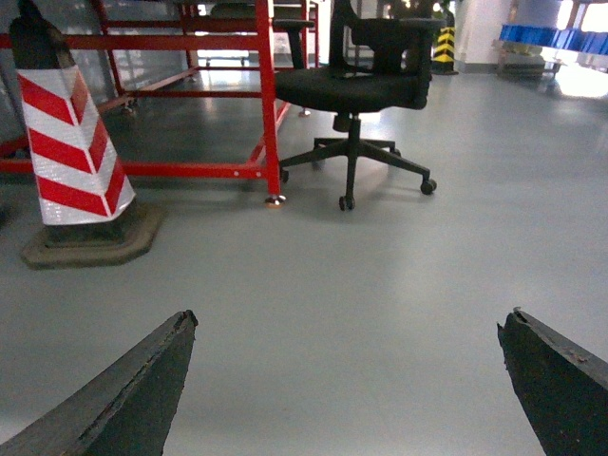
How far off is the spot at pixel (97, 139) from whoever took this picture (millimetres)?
About 1093 millimetres

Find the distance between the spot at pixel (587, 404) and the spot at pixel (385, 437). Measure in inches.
About 27.5 inches

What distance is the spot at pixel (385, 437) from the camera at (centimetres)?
About 68.1 centimetres

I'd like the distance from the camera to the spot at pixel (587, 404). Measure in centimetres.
About 7.1 centimetres

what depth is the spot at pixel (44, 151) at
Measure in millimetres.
About 1028 millimetres

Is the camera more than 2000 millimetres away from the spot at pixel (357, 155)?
No

